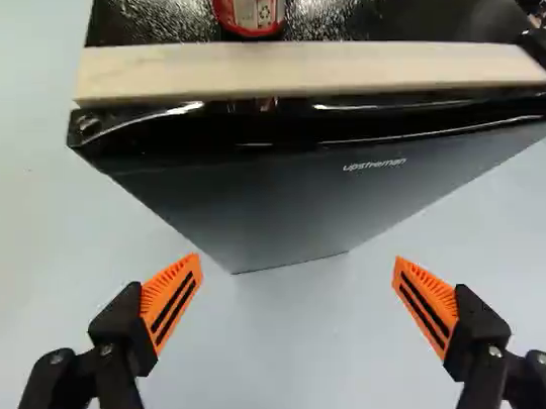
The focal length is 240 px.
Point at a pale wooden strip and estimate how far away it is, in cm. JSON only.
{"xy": [311, 69], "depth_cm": 20.0}
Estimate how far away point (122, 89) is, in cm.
17.6
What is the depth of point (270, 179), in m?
0.252
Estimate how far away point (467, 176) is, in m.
0.369
